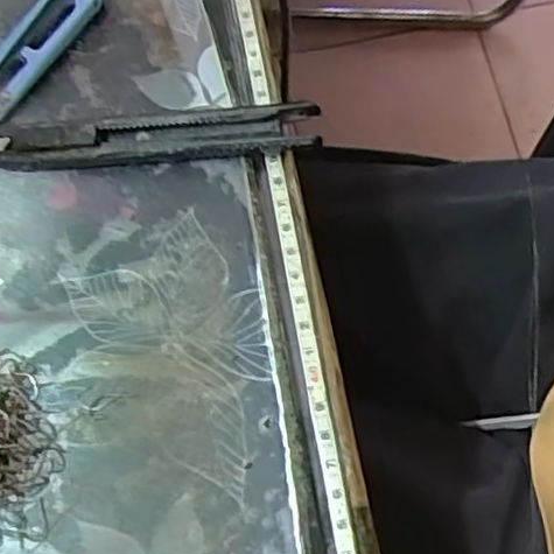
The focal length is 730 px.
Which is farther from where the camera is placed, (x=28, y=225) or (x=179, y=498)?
(x=28, y=225)

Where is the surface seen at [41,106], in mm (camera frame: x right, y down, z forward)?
(-92, -66, 305)

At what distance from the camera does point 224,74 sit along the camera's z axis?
30.4 cm

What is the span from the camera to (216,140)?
0.282 meters

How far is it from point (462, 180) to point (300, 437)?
0.197 metres

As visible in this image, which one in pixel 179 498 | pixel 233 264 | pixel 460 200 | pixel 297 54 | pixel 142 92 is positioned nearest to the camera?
pixel 179 498

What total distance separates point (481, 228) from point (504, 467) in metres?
0.117

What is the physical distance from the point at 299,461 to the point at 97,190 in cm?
12.9

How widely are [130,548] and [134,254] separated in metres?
0.104

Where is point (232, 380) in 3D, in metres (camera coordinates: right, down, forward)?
(-0.015, 0.036, 0.257)

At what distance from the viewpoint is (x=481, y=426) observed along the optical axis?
0.381m

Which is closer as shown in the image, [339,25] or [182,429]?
[182,429]

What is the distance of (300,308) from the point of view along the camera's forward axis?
26.4cm

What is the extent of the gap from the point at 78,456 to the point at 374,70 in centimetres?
91.8

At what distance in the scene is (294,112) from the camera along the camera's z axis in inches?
11.27

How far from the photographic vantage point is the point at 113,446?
0.252 meters

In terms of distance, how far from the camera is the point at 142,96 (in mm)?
304

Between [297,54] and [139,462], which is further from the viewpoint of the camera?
[297,54]

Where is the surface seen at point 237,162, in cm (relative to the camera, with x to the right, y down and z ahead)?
(-1.5, -4.3, 28.8)

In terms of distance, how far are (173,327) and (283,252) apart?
4.9cm

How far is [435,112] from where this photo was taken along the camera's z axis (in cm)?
105.4

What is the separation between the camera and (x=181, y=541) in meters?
0.238

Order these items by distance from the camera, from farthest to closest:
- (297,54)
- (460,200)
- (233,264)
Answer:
(297,54) → (460,200) → (233,264)
